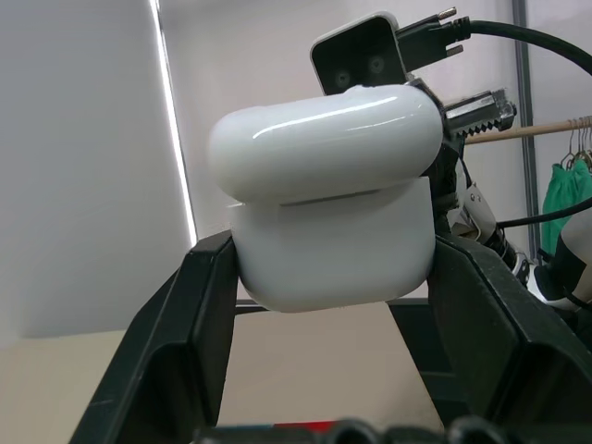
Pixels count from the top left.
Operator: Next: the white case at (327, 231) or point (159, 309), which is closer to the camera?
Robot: point (159, 309)
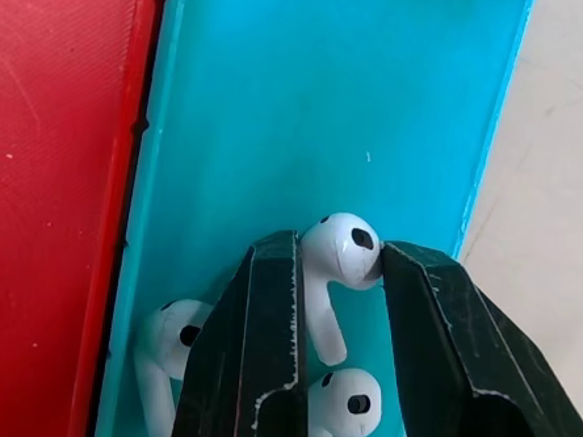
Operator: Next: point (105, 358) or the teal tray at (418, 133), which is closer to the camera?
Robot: point (105, 358)
